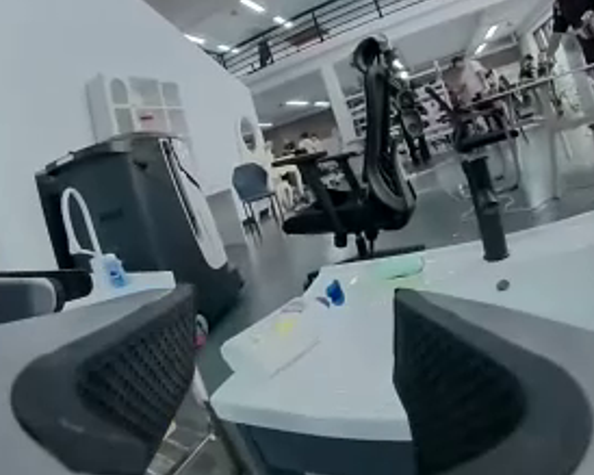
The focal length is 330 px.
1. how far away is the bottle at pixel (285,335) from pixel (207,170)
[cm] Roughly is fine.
Around 331 centimetres.
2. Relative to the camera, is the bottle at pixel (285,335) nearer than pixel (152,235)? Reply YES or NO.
YES.
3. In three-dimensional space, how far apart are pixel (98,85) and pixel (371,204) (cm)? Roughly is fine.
Around 253 centimetres.
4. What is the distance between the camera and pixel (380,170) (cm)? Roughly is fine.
Around 135 centimetres.
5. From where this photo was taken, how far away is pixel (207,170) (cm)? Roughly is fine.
Around 349 centimetres.
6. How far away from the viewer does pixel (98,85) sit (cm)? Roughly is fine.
Around 234 centimetres.
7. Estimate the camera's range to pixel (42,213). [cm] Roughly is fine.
Around 140 centimetres.
